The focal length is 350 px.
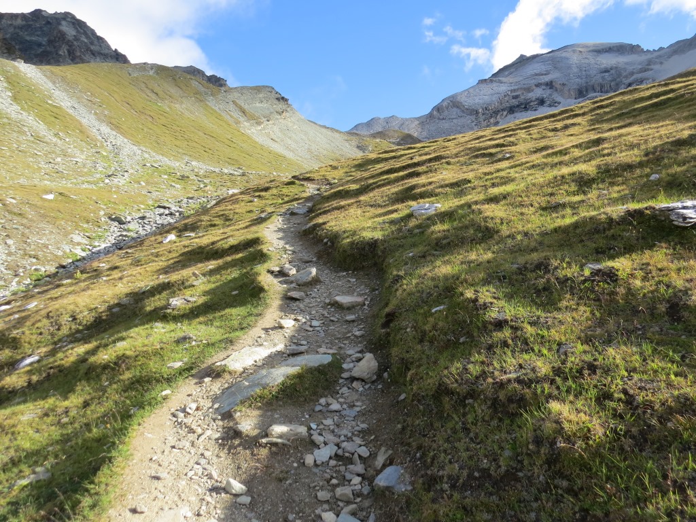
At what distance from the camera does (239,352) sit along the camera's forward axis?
38.5ft

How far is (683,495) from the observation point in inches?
156

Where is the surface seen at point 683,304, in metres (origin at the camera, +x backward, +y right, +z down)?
(-6.82, 6.58, 0.86)

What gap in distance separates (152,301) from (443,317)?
15957 millimetres

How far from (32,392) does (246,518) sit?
12.8 meters

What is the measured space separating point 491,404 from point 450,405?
86cm

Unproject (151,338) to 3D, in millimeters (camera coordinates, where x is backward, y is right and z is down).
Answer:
(-14117, -7985, 3158)

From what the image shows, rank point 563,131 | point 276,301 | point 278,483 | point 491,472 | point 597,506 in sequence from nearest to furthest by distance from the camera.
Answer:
point 597,506, point 491,472, point 278,483, point 276,301, point 563,131

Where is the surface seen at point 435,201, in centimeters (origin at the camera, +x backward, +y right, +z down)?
(-2203, 553, -377)

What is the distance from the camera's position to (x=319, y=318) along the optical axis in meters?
13.9

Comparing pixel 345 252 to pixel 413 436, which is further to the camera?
pixel 345 252

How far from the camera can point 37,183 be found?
158 feet

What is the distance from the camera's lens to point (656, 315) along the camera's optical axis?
6.96 metres

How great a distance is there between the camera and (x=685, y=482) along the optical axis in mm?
4039

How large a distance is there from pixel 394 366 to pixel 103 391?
32.7ft

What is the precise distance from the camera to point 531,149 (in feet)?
101

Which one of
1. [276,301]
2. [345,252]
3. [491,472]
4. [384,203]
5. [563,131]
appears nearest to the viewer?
[491,472]

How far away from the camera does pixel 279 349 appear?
39.1 feet

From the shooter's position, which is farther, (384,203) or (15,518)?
(384,203)

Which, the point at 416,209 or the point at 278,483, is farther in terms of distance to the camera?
the point at 416,209

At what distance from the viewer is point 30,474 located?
9.05 metres

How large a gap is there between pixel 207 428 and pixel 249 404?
1.10 metres

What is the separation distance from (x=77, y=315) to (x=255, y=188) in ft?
143
